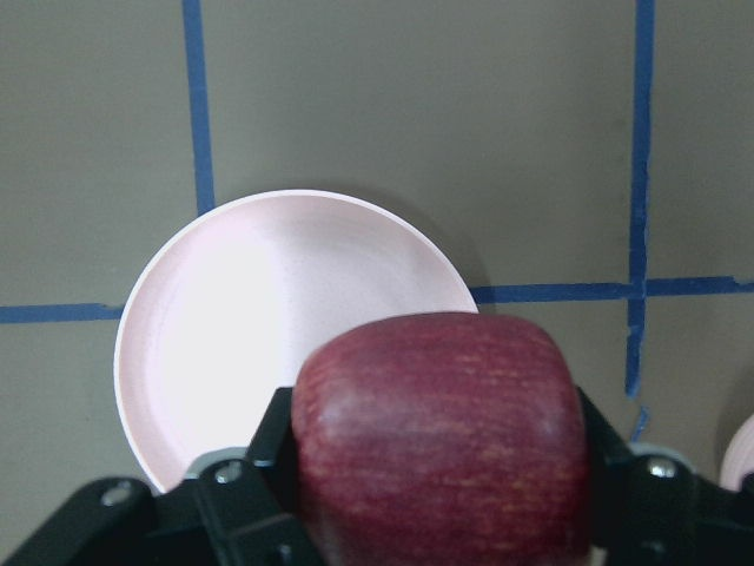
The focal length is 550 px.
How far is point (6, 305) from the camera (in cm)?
31.8
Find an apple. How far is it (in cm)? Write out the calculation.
Position in the image: (438, 423)
Opposite edges: (296, 439), (584, 439)
Apparent size = 584 - 296 = 288 px
Actual size: about 6.2 cm
Depth = focal length * actual size / apparent size = 550 * 6.2 / 288 = 11.8 cm
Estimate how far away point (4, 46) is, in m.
0.300
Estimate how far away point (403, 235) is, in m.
0.285
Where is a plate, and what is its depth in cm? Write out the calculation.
Position in the image: (276, 271)
Opposite edges: (115, 393), (408, 223)
Apparent size = sqrt((408 - 115)^2 + (393 - 223)^2) = 339 px
Actual size: about 17.9 cm
Depth = focal length * actual size / apparent size = 550 * 17.9 / 339 = 29.0 cm
